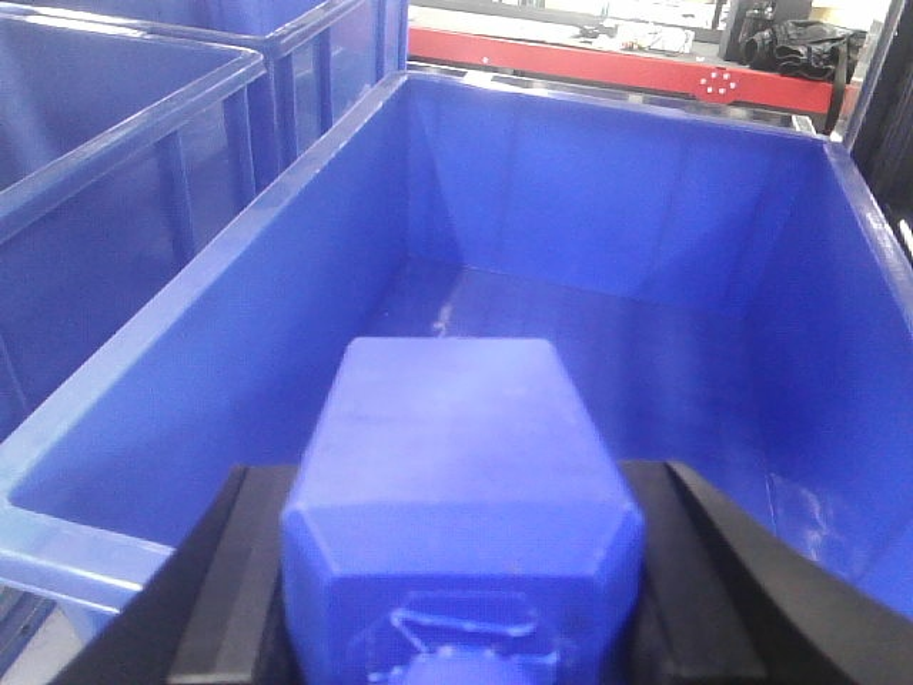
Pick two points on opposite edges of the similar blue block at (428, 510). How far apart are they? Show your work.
Actual span ≈ 3.7 cm
Opposite edges: (284, 510), (639, 510)
Span in pixels = 639 - 284 = 355 px
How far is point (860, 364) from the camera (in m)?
0.382
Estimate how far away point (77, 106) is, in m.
0.649
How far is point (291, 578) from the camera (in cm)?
7.3
